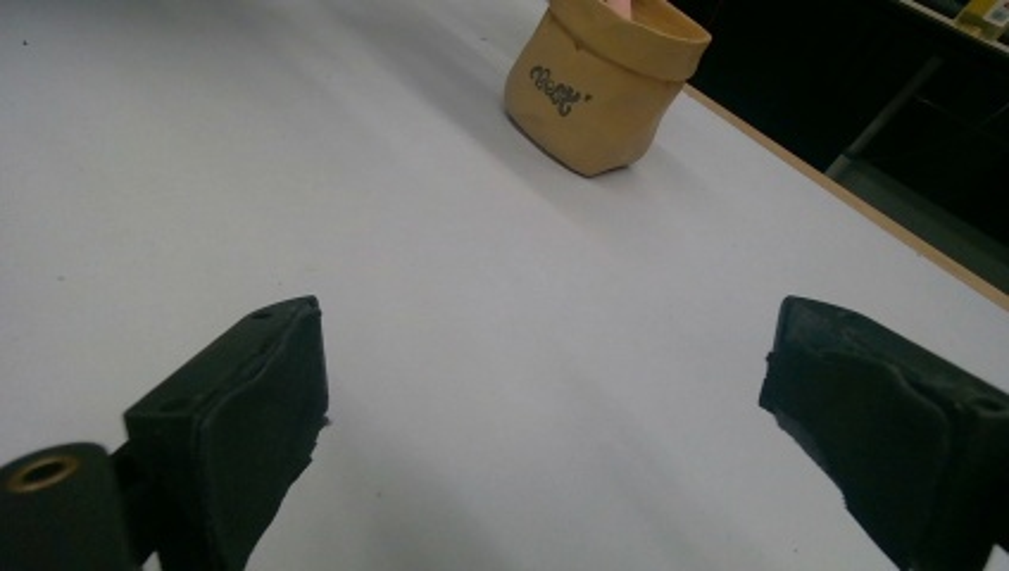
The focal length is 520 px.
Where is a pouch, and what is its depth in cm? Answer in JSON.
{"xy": [603, 91], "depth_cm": 24.1}
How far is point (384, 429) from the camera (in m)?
0.14
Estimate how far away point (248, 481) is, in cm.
6.6
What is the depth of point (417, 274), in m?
0.18
